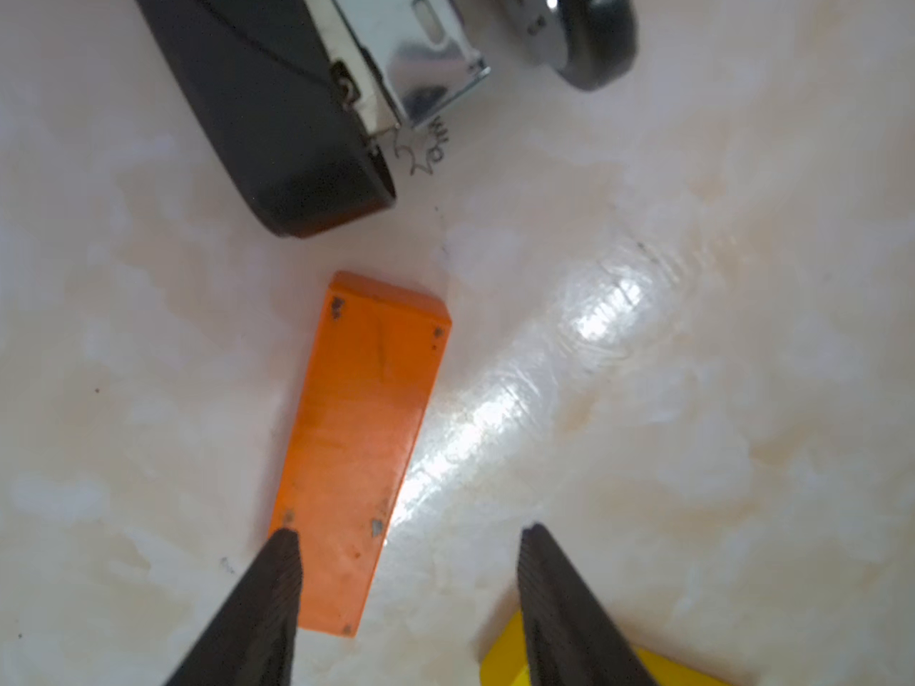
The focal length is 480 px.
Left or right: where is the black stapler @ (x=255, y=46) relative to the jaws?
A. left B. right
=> A
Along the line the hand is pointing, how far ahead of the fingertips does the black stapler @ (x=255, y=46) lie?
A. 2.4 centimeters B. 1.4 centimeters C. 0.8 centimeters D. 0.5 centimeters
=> A
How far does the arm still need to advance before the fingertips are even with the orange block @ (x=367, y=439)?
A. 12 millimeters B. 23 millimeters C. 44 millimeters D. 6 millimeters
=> B
